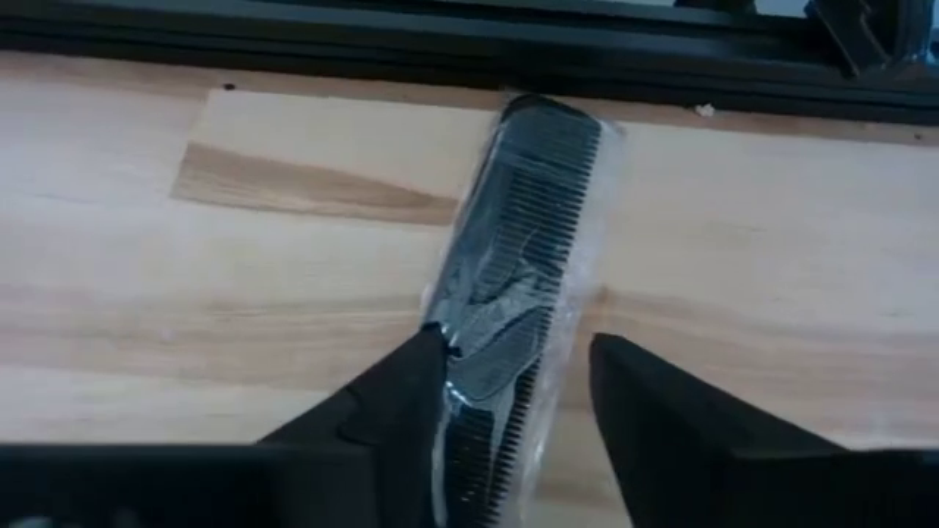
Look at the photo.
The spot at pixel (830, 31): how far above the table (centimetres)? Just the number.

2.1

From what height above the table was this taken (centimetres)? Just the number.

11.5

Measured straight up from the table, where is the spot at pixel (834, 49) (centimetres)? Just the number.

1.7

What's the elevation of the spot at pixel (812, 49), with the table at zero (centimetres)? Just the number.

1.6

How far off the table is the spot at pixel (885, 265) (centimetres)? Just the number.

0.0

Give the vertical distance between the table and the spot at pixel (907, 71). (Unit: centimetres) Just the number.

1.8

